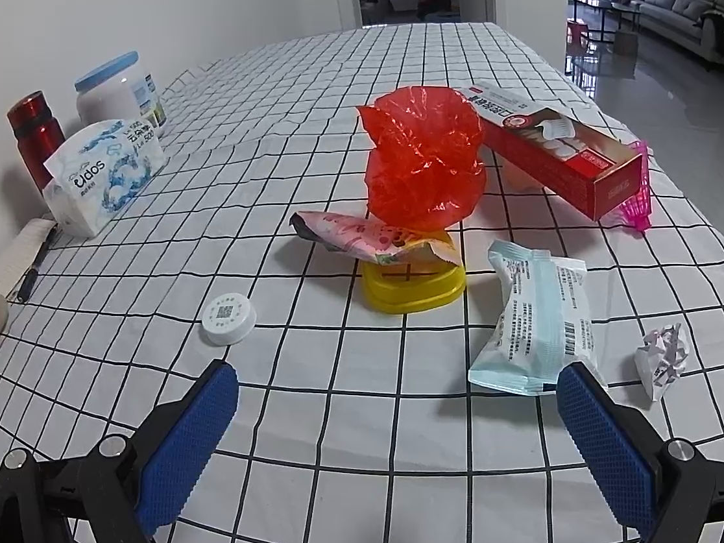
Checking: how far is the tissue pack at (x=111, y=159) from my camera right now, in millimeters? approx. 376 mm
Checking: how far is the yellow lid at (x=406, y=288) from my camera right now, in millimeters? approx. 250 mm
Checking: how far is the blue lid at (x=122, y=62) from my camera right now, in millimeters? approx. 460 mm
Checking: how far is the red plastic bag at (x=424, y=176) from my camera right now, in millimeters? approx. 240 mm
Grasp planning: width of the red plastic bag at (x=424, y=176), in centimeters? approx. 7 cm
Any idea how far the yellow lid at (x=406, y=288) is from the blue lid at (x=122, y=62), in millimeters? approx. 584 mm
